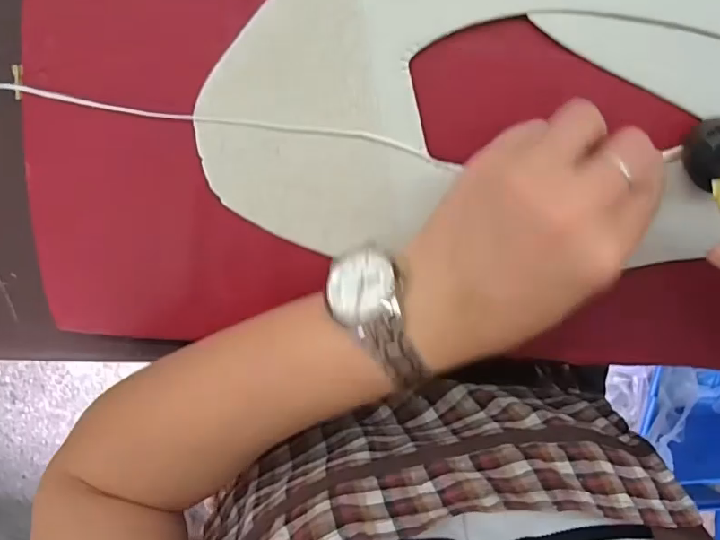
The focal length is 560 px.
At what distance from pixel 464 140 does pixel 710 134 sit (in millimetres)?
111

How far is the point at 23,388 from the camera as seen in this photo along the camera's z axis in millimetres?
1176

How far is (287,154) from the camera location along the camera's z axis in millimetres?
243

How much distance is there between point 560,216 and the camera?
0.589ft

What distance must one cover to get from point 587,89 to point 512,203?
7.7 cm

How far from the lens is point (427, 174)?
240mm

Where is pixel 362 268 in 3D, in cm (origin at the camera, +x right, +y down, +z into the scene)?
(0.1, -0.1, 22.4)

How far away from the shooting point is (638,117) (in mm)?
219

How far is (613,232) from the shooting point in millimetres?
183

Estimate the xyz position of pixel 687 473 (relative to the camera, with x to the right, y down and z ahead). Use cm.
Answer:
(85.3, 53.3, 120.5)

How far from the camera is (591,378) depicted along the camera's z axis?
46.5cm

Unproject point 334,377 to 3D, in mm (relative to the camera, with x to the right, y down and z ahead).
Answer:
(-11, 43, 221)

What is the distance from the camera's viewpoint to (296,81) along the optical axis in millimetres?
230

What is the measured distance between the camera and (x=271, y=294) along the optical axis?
272 millimetres
